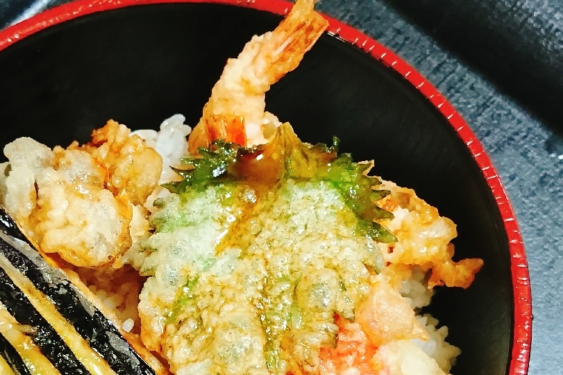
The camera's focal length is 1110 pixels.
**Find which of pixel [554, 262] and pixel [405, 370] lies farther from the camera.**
pixel [554, 262]

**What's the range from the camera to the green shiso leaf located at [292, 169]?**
25.8 centimetres

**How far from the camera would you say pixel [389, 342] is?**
26.5 centimetres

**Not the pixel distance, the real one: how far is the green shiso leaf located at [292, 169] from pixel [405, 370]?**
5.5 centimetres

